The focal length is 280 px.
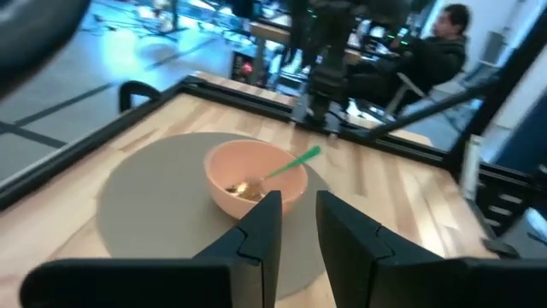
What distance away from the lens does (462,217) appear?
21.90 inches

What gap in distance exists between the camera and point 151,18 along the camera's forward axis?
13.209 ft

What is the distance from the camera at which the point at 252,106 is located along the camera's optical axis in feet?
2.422

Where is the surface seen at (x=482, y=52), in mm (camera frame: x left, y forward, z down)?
(-2745, 3628, -1377)

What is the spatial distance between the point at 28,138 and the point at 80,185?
181.2 cm

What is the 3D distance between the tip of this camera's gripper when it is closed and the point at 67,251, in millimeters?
340

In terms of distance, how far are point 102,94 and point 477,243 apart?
2705 mm

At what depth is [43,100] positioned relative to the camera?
6.811 feet

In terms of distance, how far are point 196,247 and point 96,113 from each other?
2.195 metres

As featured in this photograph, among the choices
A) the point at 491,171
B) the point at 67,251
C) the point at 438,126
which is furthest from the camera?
the point at 438,126

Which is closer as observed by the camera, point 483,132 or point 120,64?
point 483,132

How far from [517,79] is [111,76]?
3.038 m

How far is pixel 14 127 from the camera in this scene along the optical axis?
1761 mm

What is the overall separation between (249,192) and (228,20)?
14.746 feet

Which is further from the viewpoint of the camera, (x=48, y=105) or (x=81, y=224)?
(x=48, y=105)

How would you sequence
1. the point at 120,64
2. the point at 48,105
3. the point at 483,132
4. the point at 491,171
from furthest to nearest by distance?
the point at 120,64 > the point at 48,105 > the point at 491,171 > the point at 483,132

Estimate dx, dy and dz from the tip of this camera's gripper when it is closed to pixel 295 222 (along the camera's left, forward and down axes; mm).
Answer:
(-21, 329, 86)

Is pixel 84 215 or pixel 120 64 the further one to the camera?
pixel 120 64

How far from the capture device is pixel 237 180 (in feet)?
1.522

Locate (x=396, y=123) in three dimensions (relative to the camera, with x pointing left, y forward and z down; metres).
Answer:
(-0.303, 0.692, -0.082)

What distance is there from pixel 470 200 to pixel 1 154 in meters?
2.199

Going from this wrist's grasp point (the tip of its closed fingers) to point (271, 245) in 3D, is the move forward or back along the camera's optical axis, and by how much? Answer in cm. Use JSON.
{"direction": "back", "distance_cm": 4.1}

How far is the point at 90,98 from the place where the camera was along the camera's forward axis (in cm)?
225.2

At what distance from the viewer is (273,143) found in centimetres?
63.3

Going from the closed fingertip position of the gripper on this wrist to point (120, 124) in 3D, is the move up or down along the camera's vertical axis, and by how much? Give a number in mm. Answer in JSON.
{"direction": "up", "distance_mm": 81}

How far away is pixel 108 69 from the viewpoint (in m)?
2.786

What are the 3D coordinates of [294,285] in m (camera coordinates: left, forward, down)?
(-0.024, 0.349, 0.163)
